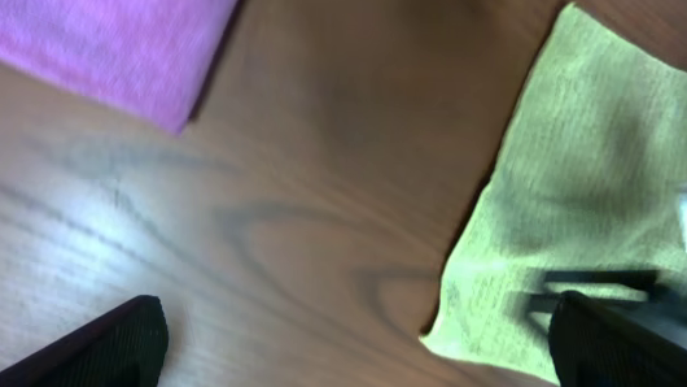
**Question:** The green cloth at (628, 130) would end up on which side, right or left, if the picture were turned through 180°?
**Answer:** left

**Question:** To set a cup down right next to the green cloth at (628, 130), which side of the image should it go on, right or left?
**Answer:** right

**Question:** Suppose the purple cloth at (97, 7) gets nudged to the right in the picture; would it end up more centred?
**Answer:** yes

